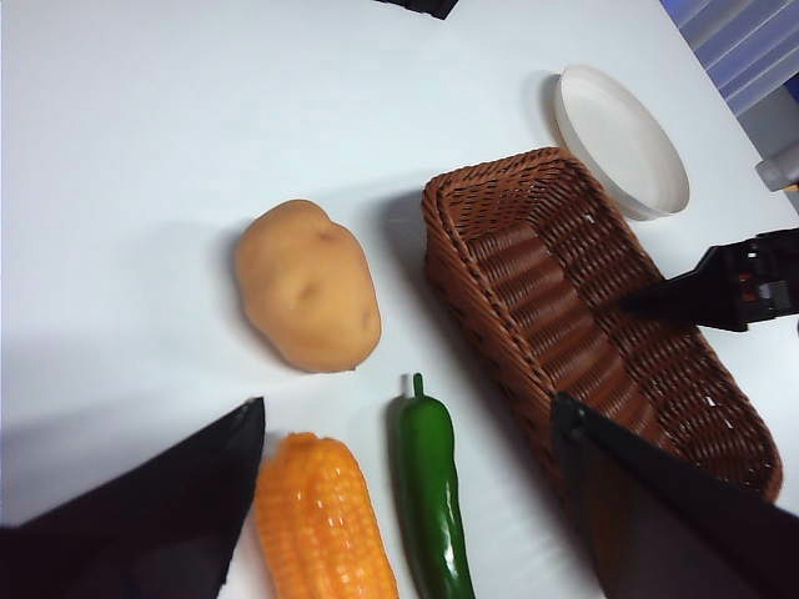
Q: How wide is the potato, so I know how far to open the claw in centimetres?
A: 6.7 centimetres
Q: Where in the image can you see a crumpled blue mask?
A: I don't see a crumpled blue mask.
